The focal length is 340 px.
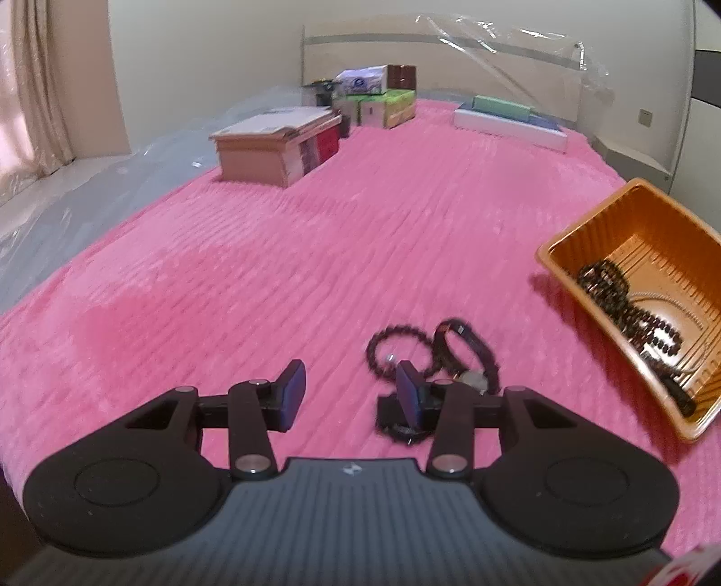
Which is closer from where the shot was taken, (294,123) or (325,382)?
(325,382)

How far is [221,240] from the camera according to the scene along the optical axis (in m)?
0.425

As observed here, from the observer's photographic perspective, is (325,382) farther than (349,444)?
Yes

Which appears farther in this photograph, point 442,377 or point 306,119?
point 306,119

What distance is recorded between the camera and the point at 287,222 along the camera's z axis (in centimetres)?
45.1

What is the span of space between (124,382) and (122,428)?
244 millimetres

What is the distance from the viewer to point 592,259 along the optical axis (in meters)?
0.334

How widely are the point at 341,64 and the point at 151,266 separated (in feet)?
5.758

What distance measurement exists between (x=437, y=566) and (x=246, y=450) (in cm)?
4.6

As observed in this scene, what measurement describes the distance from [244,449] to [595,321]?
1.179ft

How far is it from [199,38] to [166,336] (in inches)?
53.41

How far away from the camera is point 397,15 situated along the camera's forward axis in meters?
1.358

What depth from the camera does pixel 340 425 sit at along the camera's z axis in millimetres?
226

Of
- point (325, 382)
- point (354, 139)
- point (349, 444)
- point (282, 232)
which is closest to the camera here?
point (349, 444)

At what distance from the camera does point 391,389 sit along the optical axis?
0.250 meters

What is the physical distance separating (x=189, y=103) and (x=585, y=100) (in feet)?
6.101

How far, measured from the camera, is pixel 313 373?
0.862ft

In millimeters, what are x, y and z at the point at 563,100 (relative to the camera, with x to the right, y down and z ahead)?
(1052, -925, 1248)

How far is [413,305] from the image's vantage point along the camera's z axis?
12.64 inches

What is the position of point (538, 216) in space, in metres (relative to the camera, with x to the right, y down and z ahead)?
(0.294, -0.110, 0.466)

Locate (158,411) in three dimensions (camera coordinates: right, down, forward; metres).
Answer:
(-0.053, 0.035, 0.077)

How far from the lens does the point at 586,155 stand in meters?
0.790

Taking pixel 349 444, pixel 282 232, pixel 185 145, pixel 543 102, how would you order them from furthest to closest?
pixel 543 102 > pixel 185 145 > pixel 282 232 > pixel 349 444
